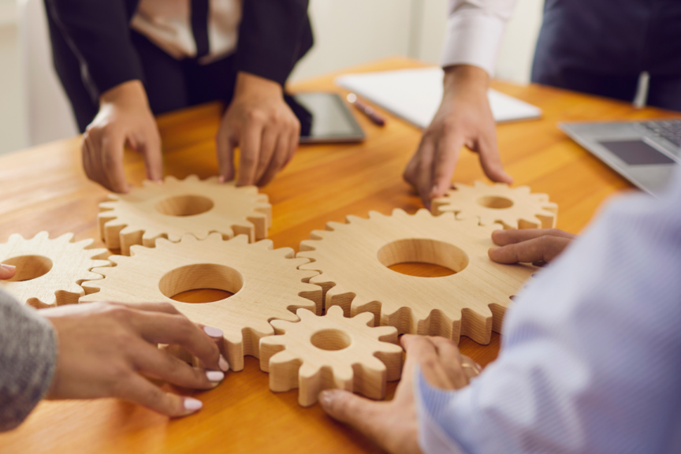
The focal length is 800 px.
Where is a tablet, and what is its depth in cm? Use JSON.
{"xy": [324, 118], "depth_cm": 104.0}
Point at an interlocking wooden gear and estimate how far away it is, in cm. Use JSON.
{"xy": [220, 271], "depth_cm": 70.7}
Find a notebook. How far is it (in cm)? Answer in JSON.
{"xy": [424, 95], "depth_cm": 111.2}
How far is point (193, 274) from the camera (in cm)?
70.8
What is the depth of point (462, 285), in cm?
67.6
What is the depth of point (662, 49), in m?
1.04
